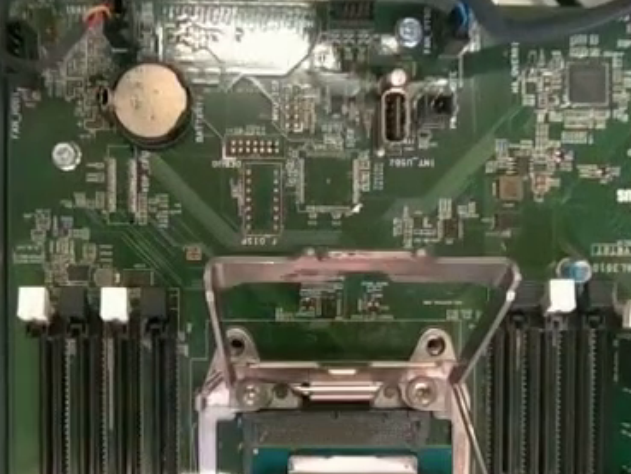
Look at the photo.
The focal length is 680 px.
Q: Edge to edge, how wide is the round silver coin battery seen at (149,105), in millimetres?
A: ~23 millimetres
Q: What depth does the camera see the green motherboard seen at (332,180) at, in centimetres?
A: ~19.1 centimetres
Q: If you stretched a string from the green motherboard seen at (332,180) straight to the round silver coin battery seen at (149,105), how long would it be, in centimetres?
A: ~5.4 centimetres
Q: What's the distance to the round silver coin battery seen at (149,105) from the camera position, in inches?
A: ~7.2 inches
